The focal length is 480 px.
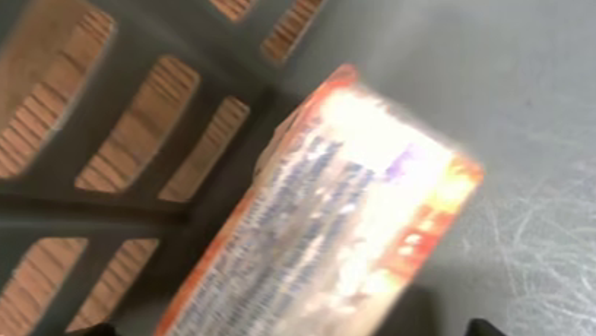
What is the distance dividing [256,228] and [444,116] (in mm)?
66

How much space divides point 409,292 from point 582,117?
55 mm

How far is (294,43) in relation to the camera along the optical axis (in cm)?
10.0

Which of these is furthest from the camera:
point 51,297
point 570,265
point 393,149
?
point 570,265

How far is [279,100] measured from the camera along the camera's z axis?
0.11 meters

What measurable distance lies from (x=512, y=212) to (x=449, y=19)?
4.7 cm

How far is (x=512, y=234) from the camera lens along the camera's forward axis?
11.0cm

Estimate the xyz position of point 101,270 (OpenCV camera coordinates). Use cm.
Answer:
(-4.1, 2.1, 9.5)

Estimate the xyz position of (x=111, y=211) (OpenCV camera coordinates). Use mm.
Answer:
(-34, 8, 86)

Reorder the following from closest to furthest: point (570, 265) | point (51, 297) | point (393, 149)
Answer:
point (393, 149) → point (51, 297) → point (570, 265)

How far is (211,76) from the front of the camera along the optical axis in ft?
0.28

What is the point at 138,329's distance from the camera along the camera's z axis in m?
0.11

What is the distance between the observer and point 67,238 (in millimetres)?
84

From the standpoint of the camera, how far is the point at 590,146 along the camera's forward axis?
108mm

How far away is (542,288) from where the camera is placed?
0.11 m

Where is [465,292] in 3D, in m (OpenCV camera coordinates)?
(0.039, 0.029, 0.112)

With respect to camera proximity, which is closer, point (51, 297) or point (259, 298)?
point (259, 298)

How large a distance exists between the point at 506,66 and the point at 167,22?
0.08 meters

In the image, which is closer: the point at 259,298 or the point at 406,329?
the point at 259,298

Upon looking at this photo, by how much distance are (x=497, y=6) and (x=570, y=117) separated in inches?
1.19

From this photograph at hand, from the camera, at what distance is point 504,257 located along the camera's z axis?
4.34 inches

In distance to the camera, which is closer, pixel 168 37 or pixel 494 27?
pixel 168 37
